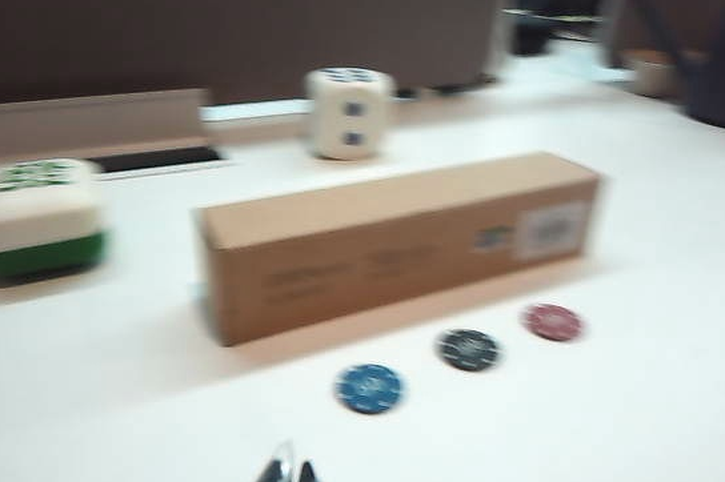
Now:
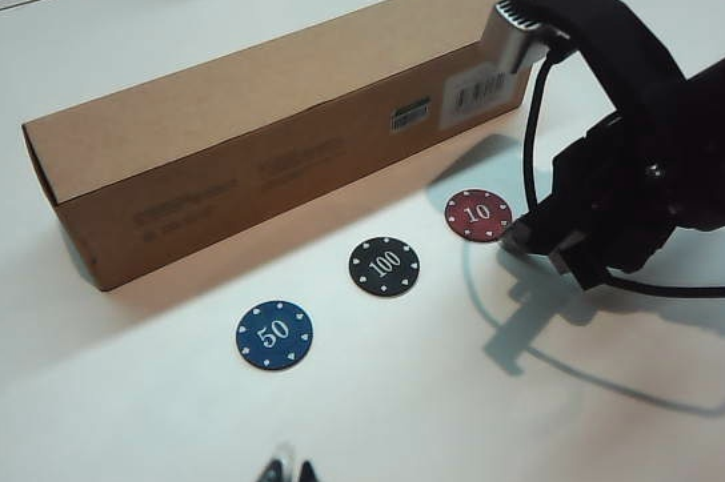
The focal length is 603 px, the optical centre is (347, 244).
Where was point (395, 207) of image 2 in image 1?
[477, 311]
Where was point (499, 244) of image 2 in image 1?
[570, 343]
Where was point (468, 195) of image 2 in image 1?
[543, 307]
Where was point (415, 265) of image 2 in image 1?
[495, 350]
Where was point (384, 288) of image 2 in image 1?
[467, 363]
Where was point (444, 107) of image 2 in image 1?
[521, 238]
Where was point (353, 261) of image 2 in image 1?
[441, 343]
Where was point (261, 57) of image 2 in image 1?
[375, 185]
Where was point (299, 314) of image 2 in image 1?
[390, 375]
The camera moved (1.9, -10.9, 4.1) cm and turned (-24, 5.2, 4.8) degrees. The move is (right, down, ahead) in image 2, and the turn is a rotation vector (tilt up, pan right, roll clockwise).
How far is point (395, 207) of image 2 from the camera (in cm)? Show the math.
Match in image 1: (477, 311)
Lens distortion: small
Without the rotation = (477, 311) rotated by (24, -5.2, -4.8) degrees = (419, 44)
Shift in y = 44 − 207 = -163 px
Pixels from centre = 44 − 244 = -200 px
Depth = (focal length × move down − pixels from centre × move ahead) ÷ shift = (603 × (-10.9) − (-200) × 4.1) ÷ (-163) = (-6572.7 − (-820)) ÷ (-163) = -5752.7 ÷ (-163) = 35.3 cm
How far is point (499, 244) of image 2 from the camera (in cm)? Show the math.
Match in image 1: (570, 343)
Lens distortion: small
Without the rotation = (570, 343) rotated by (24, -5.2, -4.8) degrees = (511, 70)
Shift in y = 70 − 244 = -174 px
Pixels from centre = 70 − 244 = -174 px
Depth = (focal length × move down − pixels from centre × move ahead) ÷ shift = (603 × (-10.9) − (-174) × 4.1) ÷ (-174) = (-6572.7 − (-713.4)) ÷ (-174) = -5859.3 ÷ (-174) = 33.7 cm
